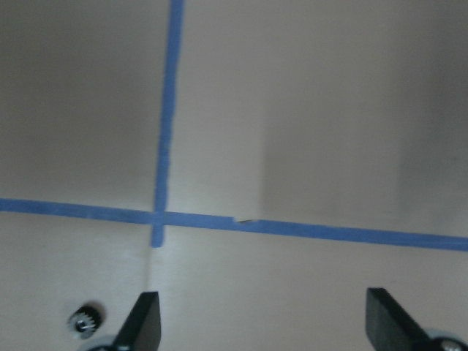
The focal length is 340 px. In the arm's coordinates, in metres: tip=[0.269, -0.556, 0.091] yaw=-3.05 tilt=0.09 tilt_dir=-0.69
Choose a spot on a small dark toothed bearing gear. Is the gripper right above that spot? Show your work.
Small dark toothed bearing gear: at (85, 321)
Spot straight below the gripper: (260, 250)
Gap right in the picture: about -0.138 m
Gap up in the picture: about -0.057 m
Picture right, in the arm's axes = (cos(yaw), sin(yaw)) = (cos(-3.05), sin(-3.05)) = (-0.996, -0.091)
Picture up, in the arm's axes = (-sin(yaw), cos(yaw)) = (0.091, -0.996)
Move = gap right * picture right + gap up * picture up = -0.138 * (-0.996, -0.091) + (-0.057) * (0.091, -0.996) = (0.132, 0.069) m
New position = tip + move = (0.269, -0.556) + (0.132, 0.069) = (0.401, -0.487) m
Length of the move = sqrt(0.132^2 + 0.069^2) = 0.149 m
Lined up (within 0.02 m)? 0.149 >= 0.02, so no
